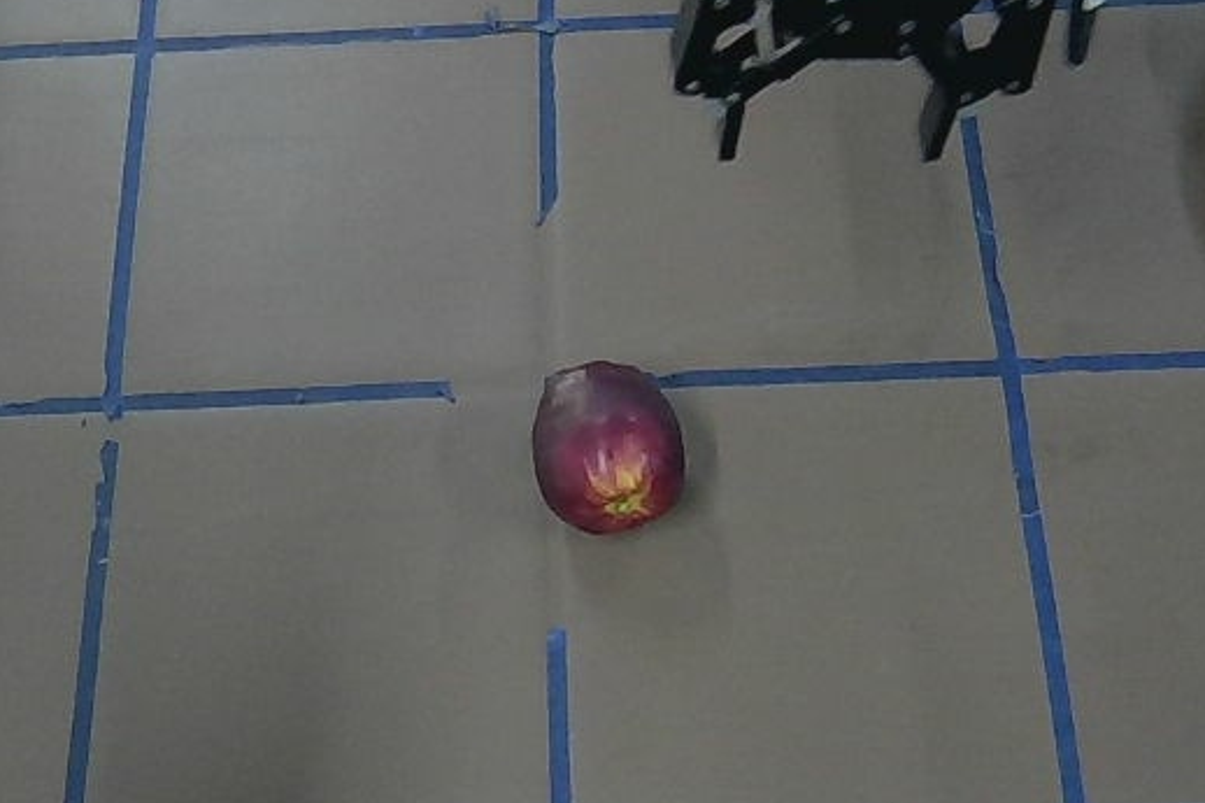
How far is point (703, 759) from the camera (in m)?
0.797
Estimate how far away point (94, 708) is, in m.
0.827
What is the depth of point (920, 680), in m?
0.804
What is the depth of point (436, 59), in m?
0.982
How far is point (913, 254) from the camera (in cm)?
90.6
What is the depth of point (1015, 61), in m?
0.668
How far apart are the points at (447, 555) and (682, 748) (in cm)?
15.6
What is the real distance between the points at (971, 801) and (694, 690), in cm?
14.2
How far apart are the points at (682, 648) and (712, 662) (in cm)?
1.8
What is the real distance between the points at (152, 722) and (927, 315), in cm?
46.5
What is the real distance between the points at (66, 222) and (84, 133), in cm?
6.2
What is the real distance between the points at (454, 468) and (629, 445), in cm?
11.7
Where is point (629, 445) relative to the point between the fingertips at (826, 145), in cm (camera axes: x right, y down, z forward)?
-8.5, 13.6, 6.0
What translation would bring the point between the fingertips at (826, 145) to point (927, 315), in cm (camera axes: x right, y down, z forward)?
8.5, 6.7, 16.1
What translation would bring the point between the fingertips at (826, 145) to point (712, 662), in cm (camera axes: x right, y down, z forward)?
-4.1, 24.5, 8.5
